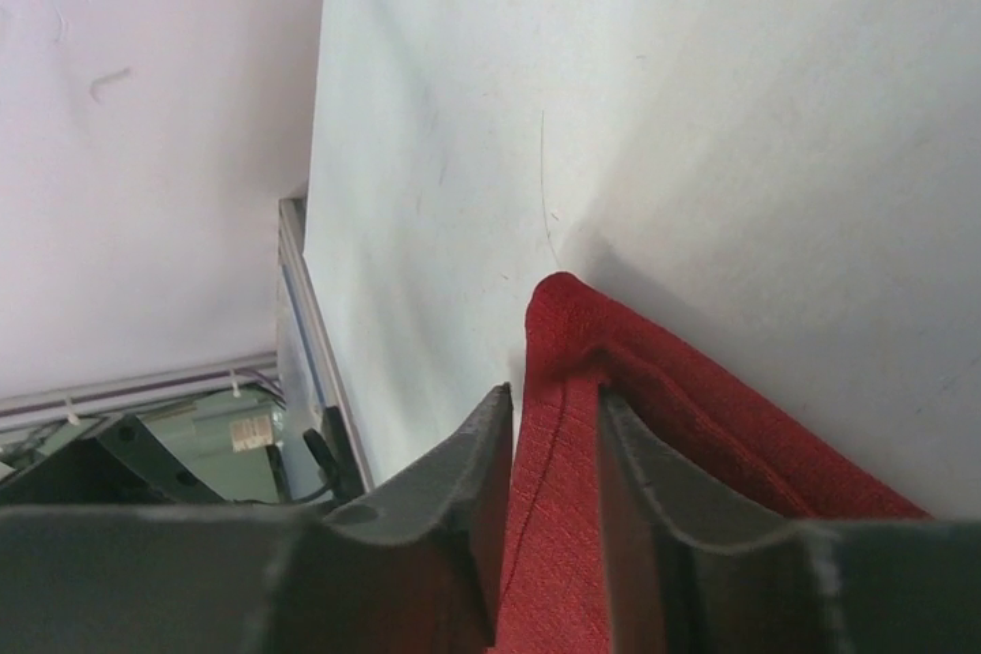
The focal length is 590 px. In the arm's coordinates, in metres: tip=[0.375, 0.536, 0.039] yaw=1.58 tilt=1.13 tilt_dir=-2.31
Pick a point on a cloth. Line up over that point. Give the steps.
Cloth: at (596, 346)
Going straight down, the gripper lands at: (584, 387)
Offset right in the image ≈ 0.005 m
Offset up in the image ≈ 0.013 m
Image right, in the arm's axes = (cos(yaw), sin(yaw)) = (cos(1.58), sin(1.58)) = (-0.009, 1.000)
Image up, in the arm's axes = (-sin(yaw), cos(yaw)) = (-1.000, -0.009)
Move = offset right · image right + offset up · image up = 0.005 · (-0.009, 1.000) + 0.013 · (-1.000, -0.009) = (-0.013, 0.005) m
Target = tip + move = (0.375, 0.536) + (-0.013, 0.005) = (0.362, 0.541) m
Length of the move = √((-0.013)² + 0.005²) = 0.014 m
Already lined up (within 0.02 m)? 0.014 < 0.02, so yes
